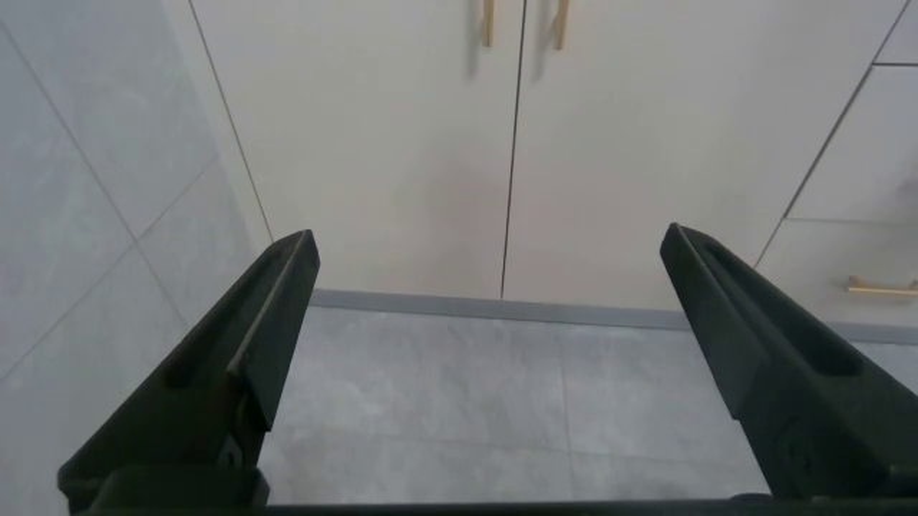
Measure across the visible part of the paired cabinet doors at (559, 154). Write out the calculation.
Actual size ≈ 81.7 cm
Opposite edges: (245, 154), (815, 154)
Size in pixels = 815 − 245 = 570 px
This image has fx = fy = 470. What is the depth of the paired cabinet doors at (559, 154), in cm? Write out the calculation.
Depth = focal length × actual size ÷ size in pixels = 470 × 81.7 ÷ 570 = 67.4 cm
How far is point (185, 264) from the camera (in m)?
0.636
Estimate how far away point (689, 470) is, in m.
0.763
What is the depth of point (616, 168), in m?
0.674
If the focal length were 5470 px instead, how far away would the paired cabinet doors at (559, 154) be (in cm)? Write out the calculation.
Depth = focal length × actual size ÷ size in pixels = 5470 × 81.7 ÷ 570 = 784.0 cm
